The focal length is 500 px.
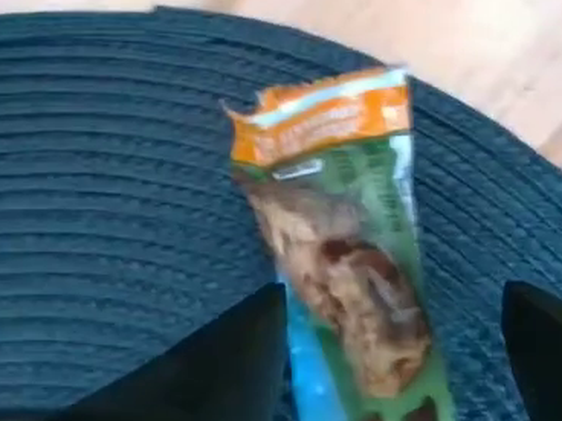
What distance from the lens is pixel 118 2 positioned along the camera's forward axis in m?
0.133

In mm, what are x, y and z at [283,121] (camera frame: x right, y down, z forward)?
(1, -19, 106)

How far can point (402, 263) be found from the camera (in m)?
0.099

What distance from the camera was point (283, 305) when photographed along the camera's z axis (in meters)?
0.100

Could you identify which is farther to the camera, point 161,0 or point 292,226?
point 161,0

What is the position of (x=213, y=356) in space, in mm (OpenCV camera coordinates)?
(-9, 21, 72)

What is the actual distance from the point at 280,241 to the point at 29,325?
0.194 feet

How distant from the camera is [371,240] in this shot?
0.100m

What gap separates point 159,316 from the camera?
0.375 feet

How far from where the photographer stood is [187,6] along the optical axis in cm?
13.1

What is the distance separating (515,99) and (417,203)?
0.129 feet

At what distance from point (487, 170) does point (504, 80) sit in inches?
1.04

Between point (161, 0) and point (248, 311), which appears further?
point (161, 0)

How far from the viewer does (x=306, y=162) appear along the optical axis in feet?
0.338

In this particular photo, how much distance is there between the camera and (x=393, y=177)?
0.326 ft

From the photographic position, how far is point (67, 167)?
0.403 ft

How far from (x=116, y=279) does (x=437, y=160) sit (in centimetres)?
7.9

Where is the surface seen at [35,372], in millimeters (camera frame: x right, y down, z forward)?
(-53, 35, 114)

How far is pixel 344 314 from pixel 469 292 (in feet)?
0.102

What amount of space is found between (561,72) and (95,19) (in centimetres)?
12.0
